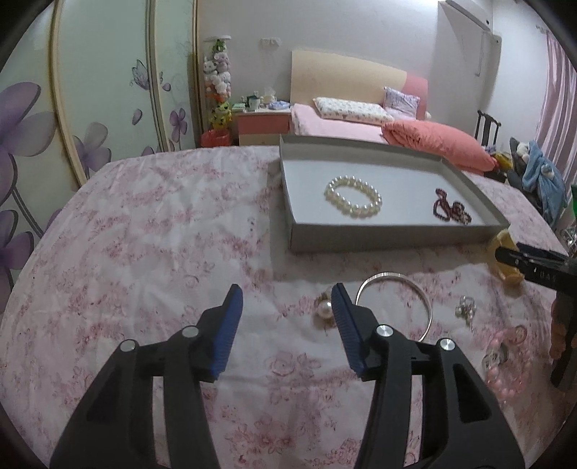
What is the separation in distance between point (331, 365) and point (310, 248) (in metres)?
0.10

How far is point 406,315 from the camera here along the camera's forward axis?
0.15 metres

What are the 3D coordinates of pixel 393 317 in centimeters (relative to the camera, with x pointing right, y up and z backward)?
(8.1, -6.4, -14.9)

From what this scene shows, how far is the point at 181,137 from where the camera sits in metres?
1.50

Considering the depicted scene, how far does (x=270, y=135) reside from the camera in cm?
176.9

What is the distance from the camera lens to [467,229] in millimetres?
189

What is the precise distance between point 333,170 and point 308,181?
5.3cm

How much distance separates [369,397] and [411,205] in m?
0.24

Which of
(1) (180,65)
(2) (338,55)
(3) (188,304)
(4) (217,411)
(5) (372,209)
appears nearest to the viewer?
(4) (217,411)

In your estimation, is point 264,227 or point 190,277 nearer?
point 190,277

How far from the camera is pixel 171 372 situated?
0.05 meters

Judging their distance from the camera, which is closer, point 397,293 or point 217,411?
point 217,411

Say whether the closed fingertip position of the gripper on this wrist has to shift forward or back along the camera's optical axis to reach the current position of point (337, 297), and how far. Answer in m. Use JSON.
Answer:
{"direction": "back", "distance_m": 0.024}

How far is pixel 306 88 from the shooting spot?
1716mm

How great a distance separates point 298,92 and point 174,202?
6.518 ft

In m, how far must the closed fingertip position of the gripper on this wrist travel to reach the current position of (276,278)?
0.04

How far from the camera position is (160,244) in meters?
0.19

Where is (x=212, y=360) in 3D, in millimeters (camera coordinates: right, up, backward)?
(-26, -44, -65)

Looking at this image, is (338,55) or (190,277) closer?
(190,277)

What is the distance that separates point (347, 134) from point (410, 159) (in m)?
1.13

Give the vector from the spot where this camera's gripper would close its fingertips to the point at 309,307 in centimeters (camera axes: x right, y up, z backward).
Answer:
(1.6, -1.8, -2.5)

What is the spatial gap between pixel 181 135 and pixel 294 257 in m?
1.74

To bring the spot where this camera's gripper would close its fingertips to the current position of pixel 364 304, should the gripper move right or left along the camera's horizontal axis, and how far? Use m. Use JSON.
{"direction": "right", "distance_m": 0.060}

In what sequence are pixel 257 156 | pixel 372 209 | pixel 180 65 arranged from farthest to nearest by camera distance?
pixel 180 65, pixel 257 156, pixel 372 209

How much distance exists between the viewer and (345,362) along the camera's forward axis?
0.12 metres

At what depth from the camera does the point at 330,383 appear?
4.55 inches

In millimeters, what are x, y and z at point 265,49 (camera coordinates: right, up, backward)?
(-203, 1686, -1476)
